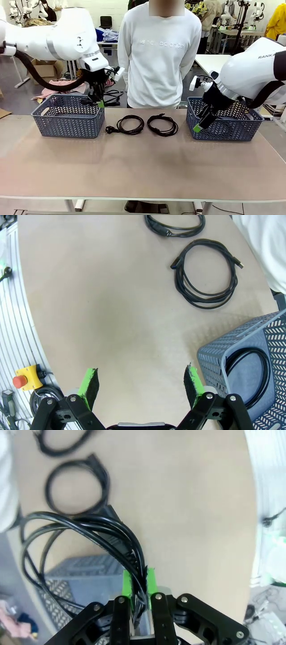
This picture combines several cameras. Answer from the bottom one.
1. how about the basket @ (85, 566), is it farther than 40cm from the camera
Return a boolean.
false
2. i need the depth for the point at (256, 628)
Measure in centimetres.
141.9cm
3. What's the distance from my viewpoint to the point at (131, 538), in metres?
0.141m
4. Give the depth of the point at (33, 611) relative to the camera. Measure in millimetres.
1650mm
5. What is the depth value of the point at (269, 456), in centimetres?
40.2cm
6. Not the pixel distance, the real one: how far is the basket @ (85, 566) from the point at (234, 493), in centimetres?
35.8cm
